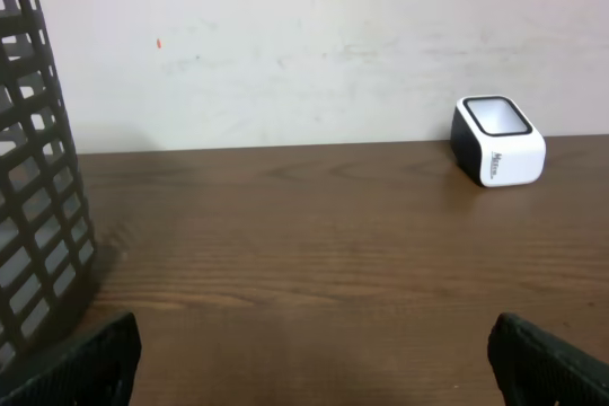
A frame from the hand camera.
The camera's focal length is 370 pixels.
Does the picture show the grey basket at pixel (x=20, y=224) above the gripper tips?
Yes
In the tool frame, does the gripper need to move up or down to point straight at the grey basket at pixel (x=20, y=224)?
Down
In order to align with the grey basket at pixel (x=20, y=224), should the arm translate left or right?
Left
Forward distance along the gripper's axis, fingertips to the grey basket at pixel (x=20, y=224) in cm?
Around 12.5 cm
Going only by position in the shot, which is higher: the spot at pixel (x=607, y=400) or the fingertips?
The fingertips
